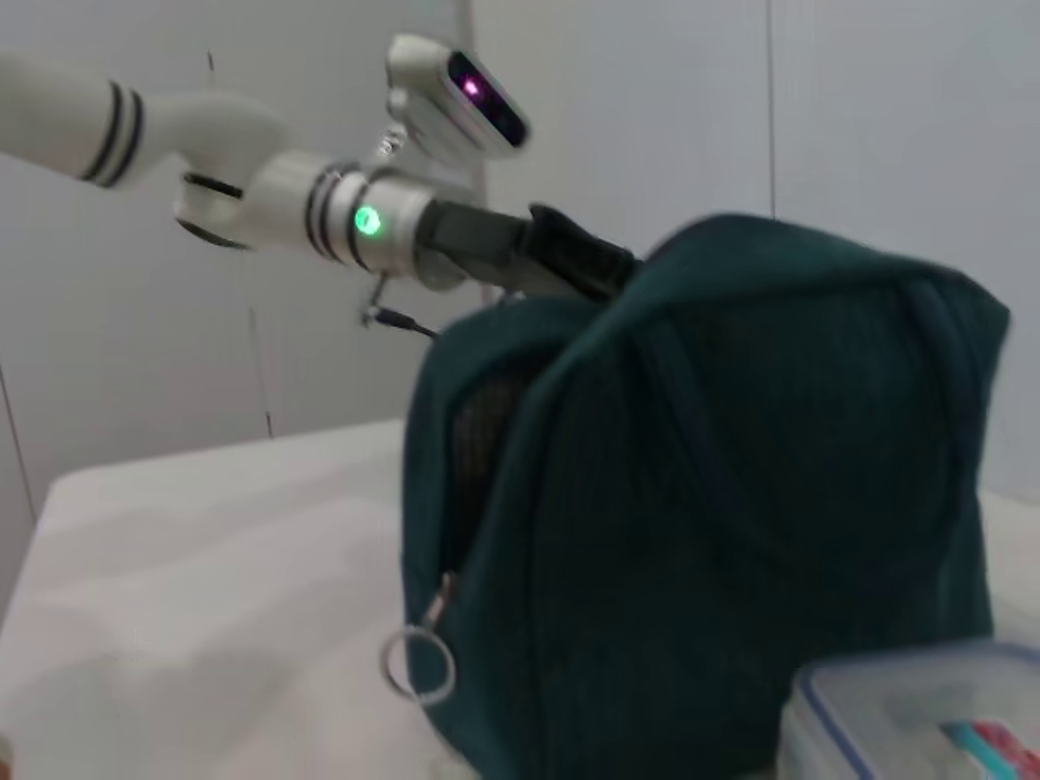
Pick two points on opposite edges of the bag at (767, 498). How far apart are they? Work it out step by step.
Physical span ≈ 22.1 cm
Edge pixels: (405, 498), (975, 498)
Span in the image = 975 - 405 = 570 px
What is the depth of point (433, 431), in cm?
38.0
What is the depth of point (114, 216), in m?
1.249
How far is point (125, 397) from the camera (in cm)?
131.9
